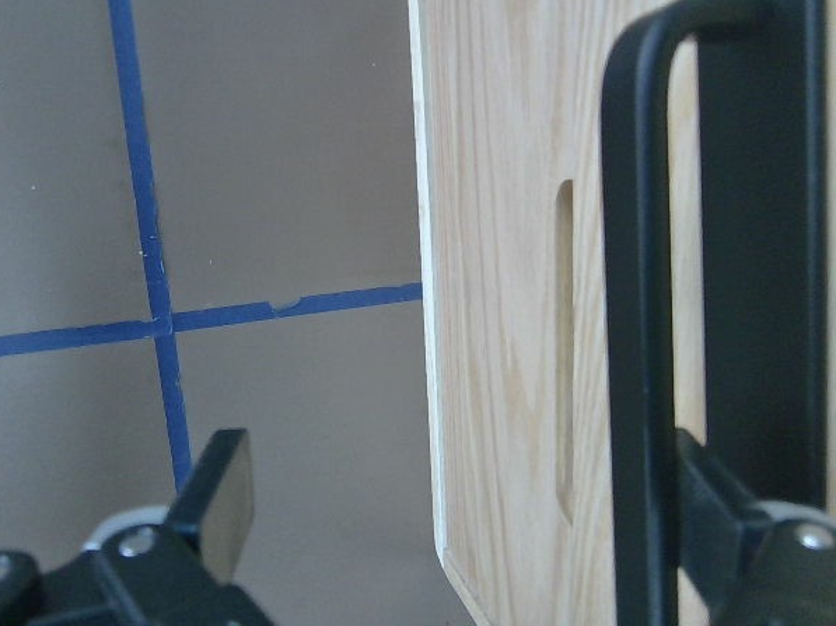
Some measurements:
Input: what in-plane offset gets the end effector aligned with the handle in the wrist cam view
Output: Right by 50 millimetres, then up by 97 millimetres.
